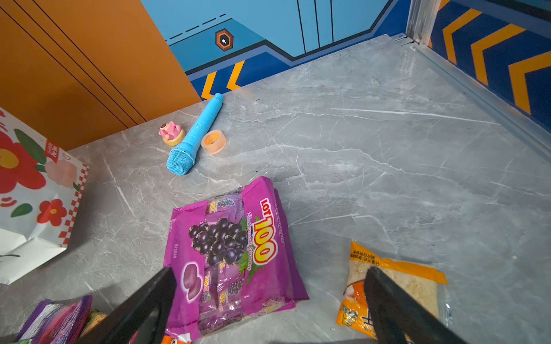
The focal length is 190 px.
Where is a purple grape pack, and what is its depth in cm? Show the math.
Location: (228, 254)
Opposite edges: (202, 201), (241, 320)
Span in the image = sqrt((241 - 202)^2 + (320 - 201)^2) = 125 px
Real span ≈ 13.9 cm
Depth = focal length * real span / span in the image = 190 * 13.9 / 125 = 21.1 cm
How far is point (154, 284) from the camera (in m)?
0.080
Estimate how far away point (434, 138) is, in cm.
28.0
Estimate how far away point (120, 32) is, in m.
0.450
